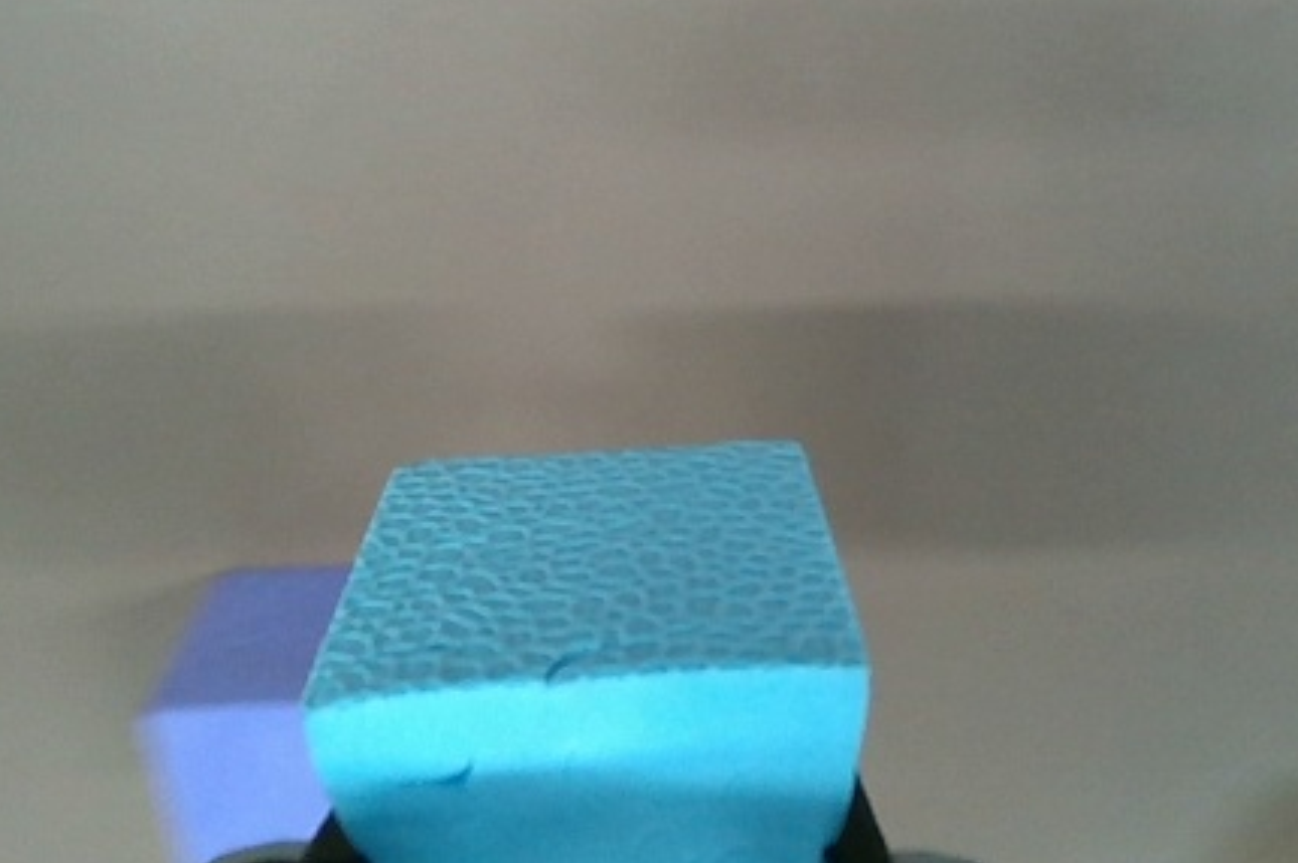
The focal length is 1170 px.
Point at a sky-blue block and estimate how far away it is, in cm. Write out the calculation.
Position in the image: (587, 695)
Opposite edges: (315, 764), (855, 764)
Size in pixels = 855 - 315 = 540 px
Physical size ≈ 5.6 cm
Distance from the camera = focal length × physical size / size in pixels = 1170 × 5.6 / 540 = 12.1 cm
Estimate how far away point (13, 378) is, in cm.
30.2
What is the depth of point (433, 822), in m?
0.122
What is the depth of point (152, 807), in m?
0.360
